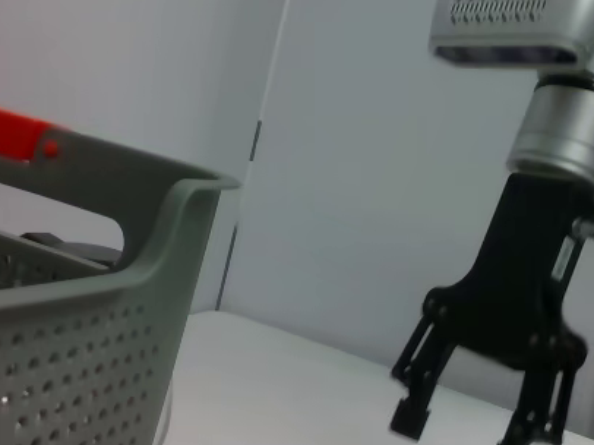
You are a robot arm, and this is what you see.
Input: Depth comparison between point 215,331 and point 27,325: which is farther?
A: point 27,325
B: point 215,331
Output: B
Input: How far are point 407,70 and point 215,331 from each other?
A: 192 millimetres
B: 325 millimetres
C: 114 millimetres
Output: B
Input: From where this photo was taken, how far away is point 239,261?
A: 973 millimetres
B: 528 millimetres
Output: A
